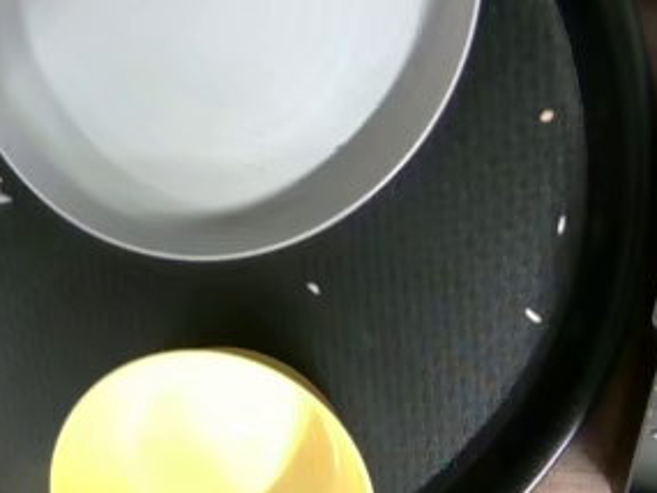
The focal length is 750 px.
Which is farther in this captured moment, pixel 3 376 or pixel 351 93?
pixel 3 376

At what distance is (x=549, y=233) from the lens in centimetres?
28.0

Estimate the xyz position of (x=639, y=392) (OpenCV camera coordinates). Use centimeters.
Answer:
(10.2, 4.9, 26.7)

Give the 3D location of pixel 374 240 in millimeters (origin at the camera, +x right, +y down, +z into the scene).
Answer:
(16, -2, 285)

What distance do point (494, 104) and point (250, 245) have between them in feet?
0.323

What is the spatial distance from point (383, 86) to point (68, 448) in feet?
0.586

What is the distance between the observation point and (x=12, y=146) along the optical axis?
27.1 centimetres

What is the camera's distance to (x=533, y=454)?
281mm

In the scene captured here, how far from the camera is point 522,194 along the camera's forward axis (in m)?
0.278

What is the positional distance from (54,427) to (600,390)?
0.217 metres

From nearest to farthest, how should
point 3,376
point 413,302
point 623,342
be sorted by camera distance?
point 623,342 < point 413,302 < point 3,376

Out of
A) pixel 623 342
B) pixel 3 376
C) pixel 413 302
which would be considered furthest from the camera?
pixel 3 376

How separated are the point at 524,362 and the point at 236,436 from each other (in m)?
0.114

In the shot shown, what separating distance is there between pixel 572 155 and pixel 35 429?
0.791 ft

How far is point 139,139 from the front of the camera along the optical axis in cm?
28.4

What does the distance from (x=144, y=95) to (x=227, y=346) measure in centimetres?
10.3

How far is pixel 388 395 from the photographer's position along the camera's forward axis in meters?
0.294

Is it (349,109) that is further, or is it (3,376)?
(3,376)

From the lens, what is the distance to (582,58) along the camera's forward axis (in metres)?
0.266

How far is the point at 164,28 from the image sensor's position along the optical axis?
0.906ft

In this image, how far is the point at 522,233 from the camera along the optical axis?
280 mm

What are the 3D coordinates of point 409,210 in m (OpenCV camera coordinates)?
(0.028, -0.012, 0.282)

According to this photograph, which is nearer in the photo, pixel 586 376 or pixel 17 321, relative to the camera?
pixel 586 376
